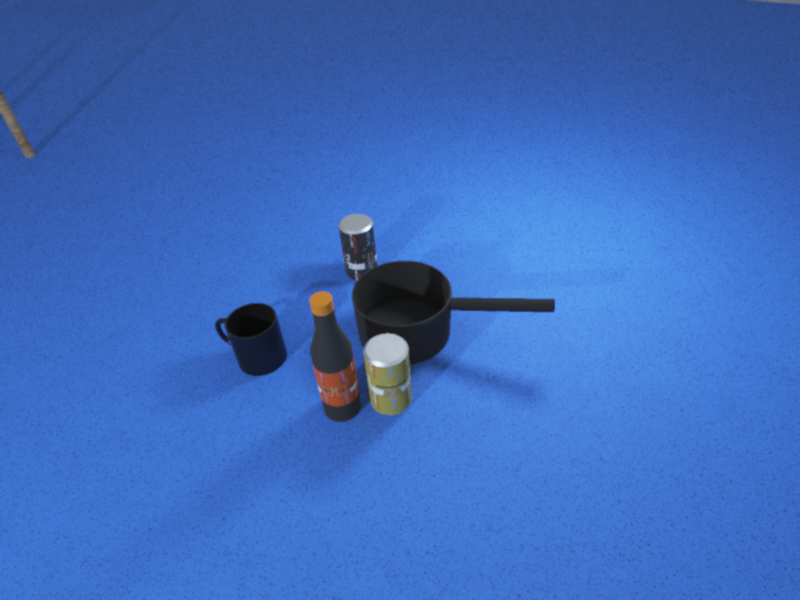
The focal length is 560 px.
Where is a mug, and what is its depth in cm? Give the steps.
Location: (258, 348)
Edge pixels: (238, 308), (274, 370)
Apparent span = sqrt((274 - 238)**2 + (370 - 308)**2) = 72 px
Real span ~ 12.3 cm
Distance from the camera = focal length * real span / apparent span = 560 * 12.3 / 72 = 95.7 cm
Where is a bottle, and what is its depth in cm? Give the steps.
Location: (333, 362)
Edge pixels: (312, 360), (352, 353)
Apparent span = sqrt((352 - 312)**2 + (360 - 353)**2) = 41 px
Real span ~ 5.7 cm
Distance from the camera = focal length * real span / apparent span = 560 * 5.7 / 41 = 77.9 cm
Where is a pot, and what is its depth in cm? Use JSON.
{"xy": [419, 301], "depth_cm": 106.3}
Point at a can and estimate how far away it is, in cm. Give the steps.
Location: (357, 244)
Edge pixels: (342, 249), (374, 244)
Apparent span = sqrt((374 - 342)**2 + (249 - 244)**2) = 32 px
Real span ~ 6.1 cm
Distance from the camera = focal length * real span / apparent span = 560 * 6.1 / 32 = 106.8 cm
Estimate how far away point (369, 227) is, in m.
1.052
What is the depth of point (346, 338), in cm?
79.2
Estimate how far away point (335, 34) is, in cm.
231.7
